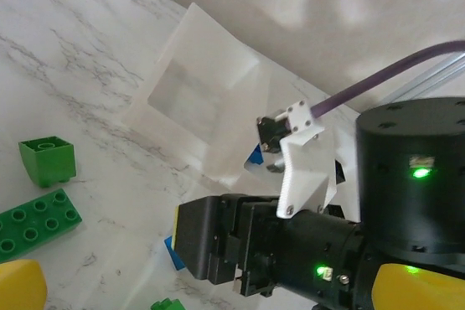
[request] Would tapping the green brick seen at (x=18, y=230) from the right move it closer to the middle of the image?
[reply] No.
[request] Scanning the photo from top to bottom, which of the green brick seen at (x=18, y=230) or the green lego seen at (x=48, y=157) would you reach first?
[reply] The green lego.
[request] Where would you grab the green lego seen at (x=48, y=157), its left or right side, to pull it out toward the nearest side edge of the image?
[reply] Left.
